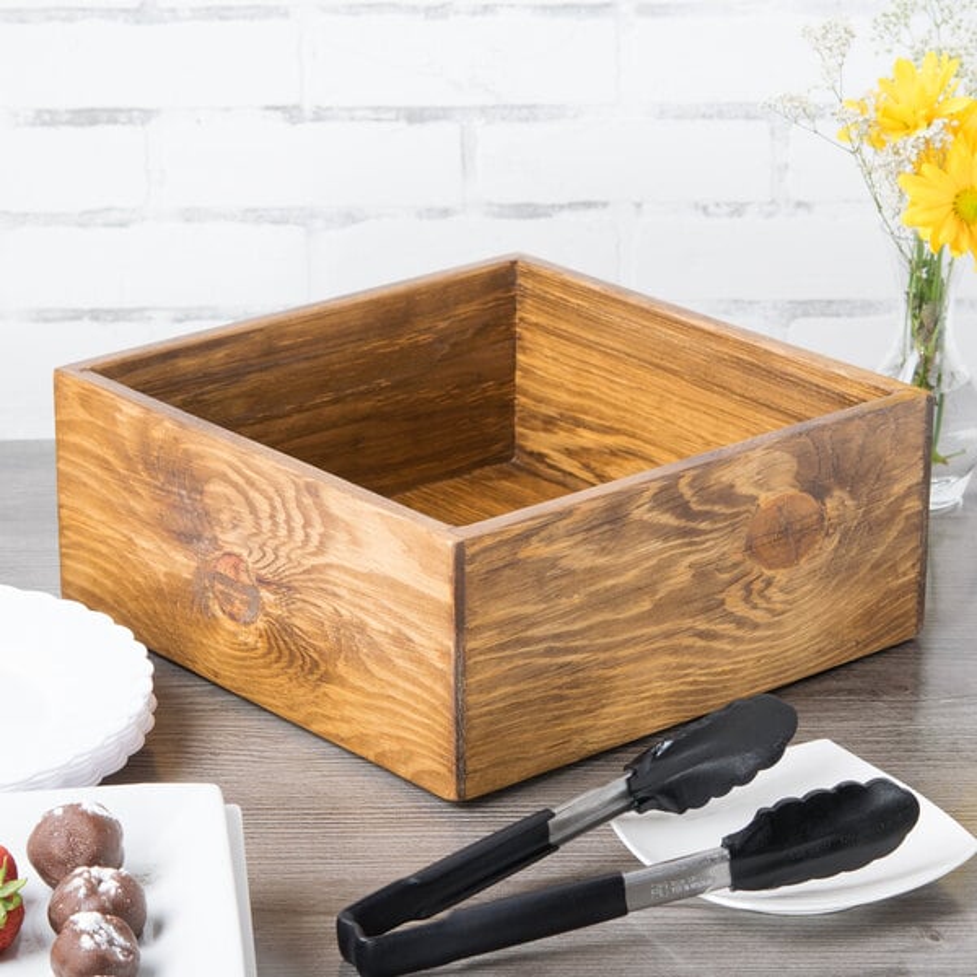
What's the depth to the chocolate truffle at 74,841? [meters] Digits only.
1.2
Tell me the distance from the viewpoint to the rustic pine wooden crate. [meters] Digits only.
1.4
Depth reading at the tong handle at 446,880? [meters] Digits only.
1.3
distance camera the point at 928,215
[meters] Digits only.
1.5
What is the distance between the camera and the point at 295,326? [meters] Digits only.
1.6
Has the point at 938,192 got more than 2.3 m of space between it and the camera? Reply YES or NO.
NO
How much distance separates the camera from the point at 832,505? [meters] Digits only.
1.4
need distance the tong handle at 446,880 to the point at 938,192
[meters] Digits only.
0.5
